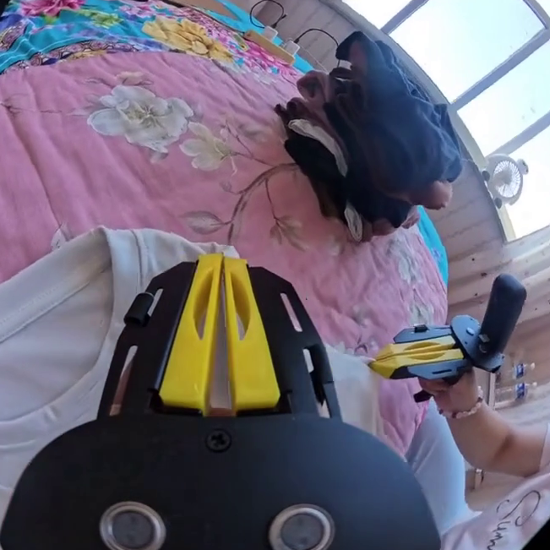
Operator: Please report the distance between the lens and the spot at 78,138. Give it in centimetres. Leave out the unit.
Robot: 16.2
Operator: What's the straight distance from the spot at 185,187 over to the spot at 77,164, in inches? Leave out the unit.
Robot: 4.6
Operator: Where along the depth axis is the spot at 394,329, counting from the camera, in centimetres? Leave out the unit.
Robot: 42.8
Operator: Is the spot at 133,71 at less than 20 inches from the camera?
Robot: Yes
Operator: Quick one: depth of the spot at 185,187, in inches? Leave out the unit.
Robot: 9.2
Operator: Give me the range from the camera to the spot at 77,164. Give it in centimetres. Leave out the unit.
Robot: 15.8
